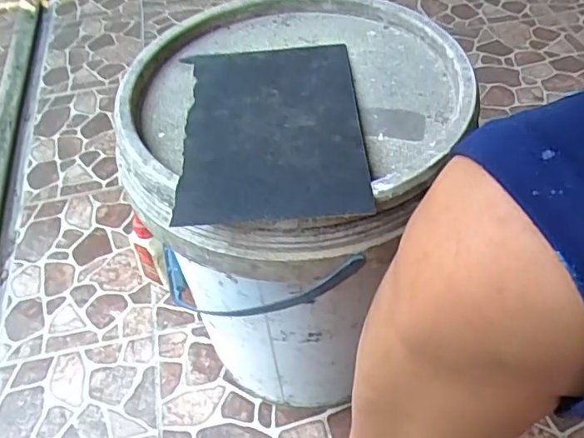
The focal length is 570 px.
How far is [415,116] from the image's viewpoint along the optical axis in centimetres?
46.0

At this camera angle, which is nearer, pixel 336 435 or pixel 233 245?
pixel 233 245

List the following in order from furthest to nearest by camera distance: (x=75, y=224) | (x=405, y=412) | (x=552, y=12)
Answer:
(x=552, y=12)
(x=75, y=224)
(x=405, y=412)

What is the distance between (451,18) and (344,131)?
37.98 inches

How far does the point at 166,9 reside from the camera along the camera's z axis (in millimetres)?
1355

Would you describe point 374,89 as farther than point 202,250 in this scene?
Yes

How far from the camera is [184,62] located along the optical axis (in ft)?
1.774

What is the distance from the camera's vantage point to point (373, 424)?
36.4 centimetres

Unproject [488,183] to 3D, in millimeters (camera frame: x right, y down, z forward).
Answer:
(69, -12, 199)

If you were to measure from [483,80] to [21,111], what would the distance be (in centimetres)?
91.1

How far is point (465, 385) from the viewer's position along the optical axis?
10.10 inches

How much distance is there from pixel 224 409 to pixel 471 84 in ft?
1.552

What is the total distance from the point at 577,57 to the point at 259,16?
0.818 metres

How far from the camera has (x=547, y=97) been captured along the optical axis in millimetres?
1066

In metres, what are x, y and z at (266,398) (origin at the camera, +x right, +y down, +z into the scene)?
(-0.030, 0.215, 0.683)

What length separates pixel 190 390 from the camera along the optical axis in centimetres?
71.6

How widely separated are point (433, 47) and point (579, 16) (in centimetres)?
90.4

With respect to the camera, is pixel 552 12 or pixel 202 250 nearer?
pixel 202 250

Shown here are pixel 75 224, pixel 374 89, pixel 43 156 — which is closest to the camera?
pixel 374 89

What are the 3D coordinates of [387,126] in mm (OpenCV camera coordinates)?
(76, -74, 452)

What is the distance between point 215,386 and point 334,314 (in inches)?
10.80

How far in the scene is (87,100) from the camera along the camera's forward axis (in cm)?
112.9

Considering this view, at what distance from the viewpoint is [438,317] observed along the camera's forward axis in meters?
0.225
